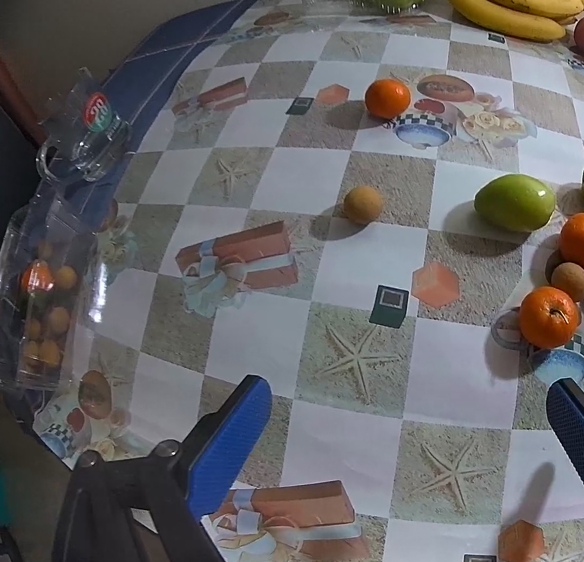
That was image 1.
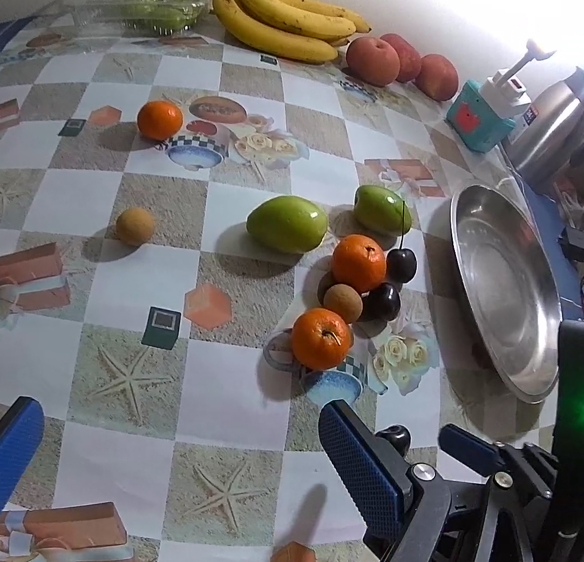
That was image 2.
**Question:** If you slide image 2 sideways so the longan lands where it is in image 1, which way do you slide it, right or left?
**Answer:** right

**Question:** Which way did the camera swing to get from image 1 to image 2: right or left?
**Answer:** right

